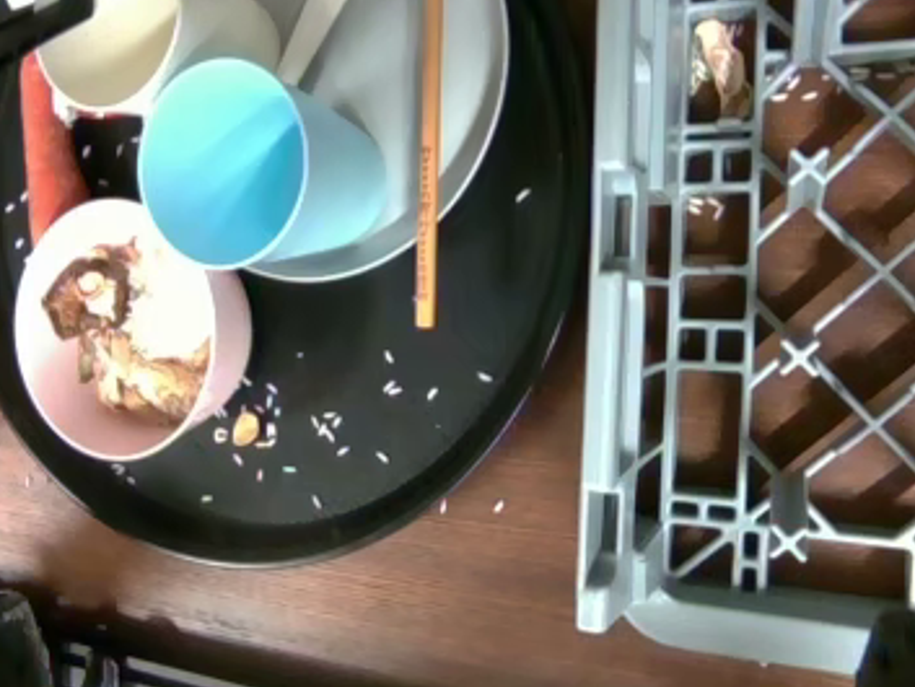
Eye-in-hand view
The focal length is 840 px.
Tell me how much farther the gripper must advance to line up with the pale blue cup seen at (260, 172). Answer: 0.284 meters in the pointing direction.
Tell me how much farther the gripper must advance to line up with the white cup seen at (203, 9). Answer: 0.287 meters in the pointing direction.
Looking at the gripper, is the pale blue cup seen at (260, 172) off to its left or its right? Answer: I'm going with left.
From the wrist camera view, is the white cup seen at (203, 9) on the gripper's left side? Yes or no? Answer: yes
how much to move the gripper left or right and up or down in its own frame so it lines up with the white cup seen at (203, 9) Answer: It's 0.097 meters to the left and 0.053 meters up.
